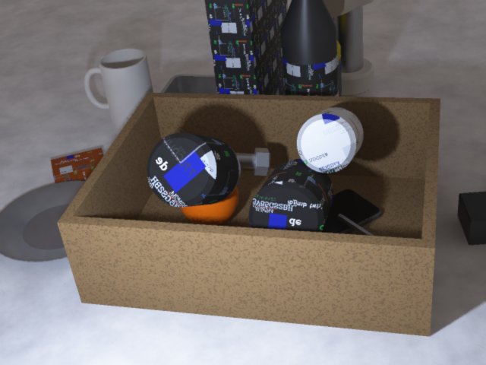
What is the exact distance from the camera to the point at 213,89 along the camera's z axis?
4.090 ft

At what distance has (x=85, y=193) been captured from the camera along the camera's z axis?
853mm

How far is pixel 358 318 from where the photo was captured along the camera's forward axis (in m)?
0.790

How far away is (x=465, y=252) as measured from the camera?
0.883 m

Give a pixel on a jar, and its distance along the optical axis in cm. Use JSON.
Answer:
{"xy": [192, 169], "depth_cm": 80.7}

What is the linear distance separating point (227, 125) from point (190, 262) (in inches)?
11.37

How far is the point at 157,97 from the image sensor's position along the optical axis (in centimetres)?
103.4

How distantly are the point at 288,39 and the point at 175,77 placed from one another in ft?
1.008

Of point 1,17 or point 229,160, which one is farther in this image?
point 1,17

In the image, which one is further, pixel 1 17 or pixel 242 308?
pixel 1 17

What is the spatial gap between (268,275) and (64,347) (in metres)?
0.242

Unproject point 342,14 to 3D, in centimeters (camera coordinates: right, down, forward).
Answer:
(15.5, -26.1, 115.4)

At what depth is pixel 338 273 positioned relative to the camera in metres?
0.760

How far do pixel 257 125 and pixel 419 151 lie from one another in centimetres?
22.1

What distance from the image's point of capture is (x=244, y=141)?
3.420ft

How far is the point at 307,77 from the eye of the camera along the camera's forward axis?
1012 mm

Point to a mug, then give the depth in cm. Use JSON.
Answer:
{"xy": [121, 83], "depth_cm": 115.8}

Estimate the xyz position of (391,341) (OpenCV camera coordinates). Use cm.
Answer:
(15.6, 16.6, 78.1)
